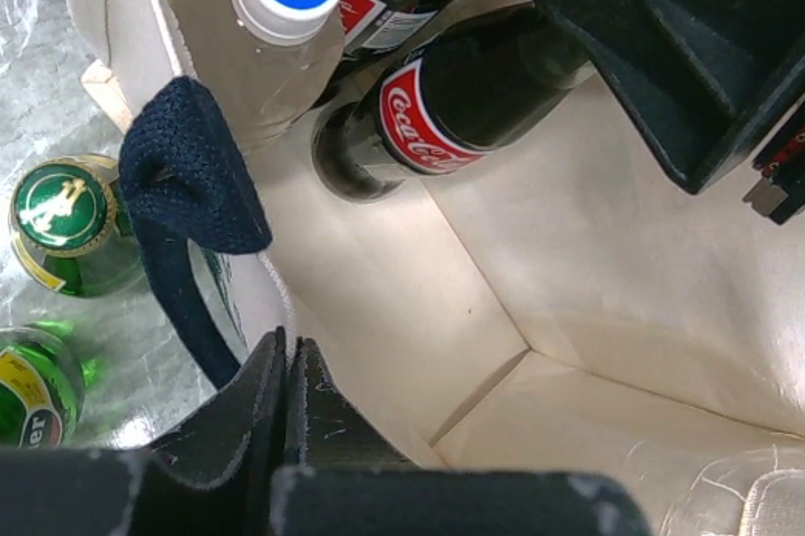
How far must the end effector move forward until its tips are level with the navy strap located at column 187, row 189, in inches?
0.8 in
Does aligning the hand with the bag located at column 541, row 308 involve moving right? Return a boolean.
true
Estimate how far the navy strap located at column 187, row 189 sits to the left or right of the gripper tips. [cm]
2.4 cm to the left
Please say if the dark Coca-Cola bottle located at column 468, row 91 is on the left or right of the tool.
right
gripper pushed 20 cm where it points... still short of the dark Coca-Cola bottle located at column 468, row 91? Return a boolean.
false
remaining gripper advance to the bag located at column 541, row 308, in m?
0.157 m
